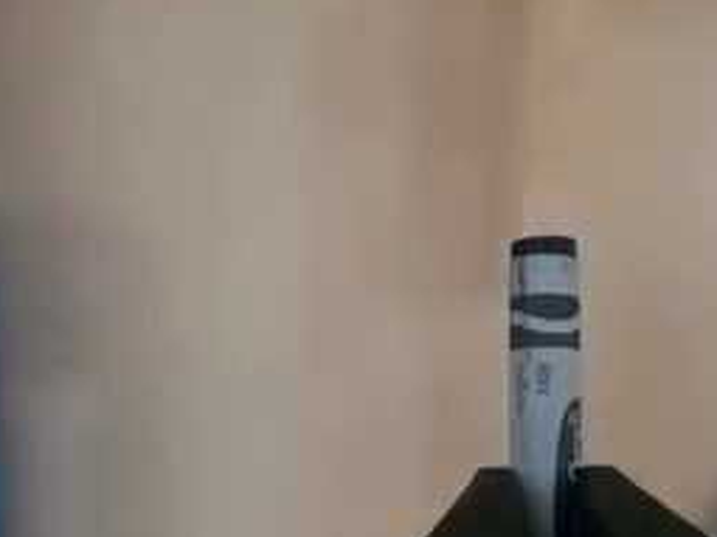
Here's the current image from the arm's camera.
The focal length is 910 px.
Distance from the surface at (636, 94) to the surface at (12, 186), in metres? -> 0.140 metres
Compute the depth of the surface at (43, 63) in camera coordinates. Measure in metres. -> 0.220 metres
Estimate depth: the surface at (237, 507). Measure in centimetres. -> 19.6 centimetres
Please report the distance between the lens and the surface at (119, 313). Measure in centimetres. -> 20.9 centimetres
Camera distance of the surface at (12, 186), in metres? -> 0.220 metres
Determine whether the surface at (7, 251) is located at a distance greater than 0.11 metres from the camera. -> yes
